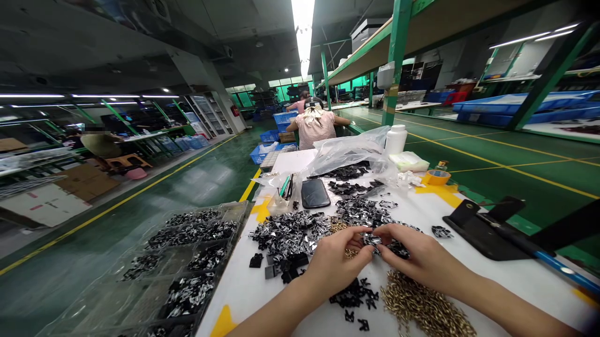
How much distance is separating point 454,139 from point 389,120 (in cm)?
40.0

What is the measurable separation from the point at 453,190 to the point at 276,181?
23.09 inches

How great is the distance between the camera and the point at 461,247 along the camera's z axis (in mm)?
281

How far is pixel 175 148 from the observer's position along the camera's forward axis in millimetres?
4176

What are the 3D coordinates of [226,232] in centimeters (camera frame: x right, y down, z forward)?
(-28.2, 30.2, 52.7)

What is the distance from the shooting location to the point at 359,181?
0.536m

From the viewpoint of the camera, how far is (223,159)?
117.74 inches

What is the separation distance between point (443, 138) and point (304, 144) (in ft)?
3.078

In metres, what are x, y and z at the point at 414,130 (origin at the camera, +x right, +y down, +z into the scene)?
(0.746, -0.344, 1.026)

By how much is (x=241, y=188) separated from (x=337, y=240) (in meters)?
1.810

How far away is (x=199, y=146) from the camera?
13.641 ft

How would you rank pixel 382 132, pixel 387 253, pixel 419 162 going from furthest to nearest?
pixel 382 132
pixel 419 162
pixel 387 253

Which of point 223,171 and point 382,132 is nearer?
point 382,132

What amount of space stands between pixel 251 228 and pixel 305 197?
0.229 metres

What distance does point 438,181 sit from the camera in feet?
1.499

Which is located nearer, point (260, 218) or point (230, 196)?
point (260, 218)

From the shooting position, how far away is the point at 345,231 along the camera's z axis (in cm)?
23.5

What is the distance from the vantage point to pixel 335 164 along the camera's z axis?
17.85 inches

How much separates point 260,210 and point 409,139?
0.935 metres

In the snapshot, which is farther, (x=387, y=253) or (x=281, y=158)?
(x=281, y=158)

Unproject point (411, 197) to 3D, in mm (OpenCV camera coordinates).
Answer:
(296, 108, 417)

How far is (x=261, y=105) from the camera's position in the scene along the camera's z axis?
720.5cm

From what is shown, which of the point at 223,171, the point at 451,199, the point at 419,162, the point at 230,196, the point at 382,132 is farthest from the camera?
the point at 223,171
